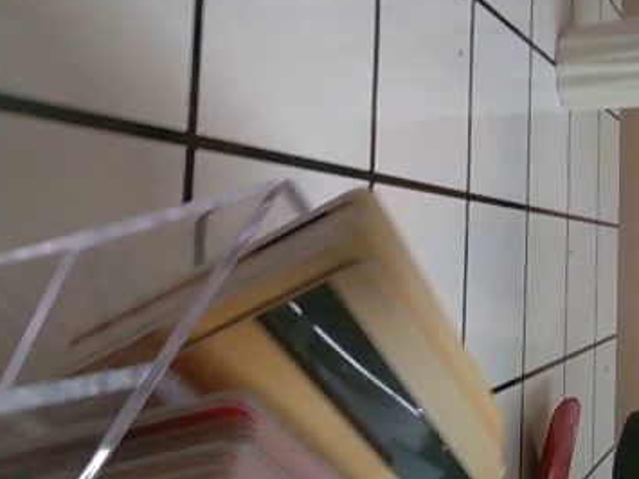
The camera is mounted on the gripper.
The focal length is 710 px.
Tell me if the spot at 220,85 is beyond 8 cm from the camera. Yep.
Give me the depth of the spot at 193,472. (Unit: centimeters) Its depth is about 10.4 cm.
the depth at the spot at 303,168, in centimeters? Estimated at 22.7 cm.
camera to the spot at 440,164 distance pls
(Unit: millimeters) Estimated at 320 mm.
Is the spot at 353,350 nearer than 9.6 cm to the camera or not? Nope.
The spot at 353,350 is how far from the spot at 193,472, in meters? It comes to 0.034 m.
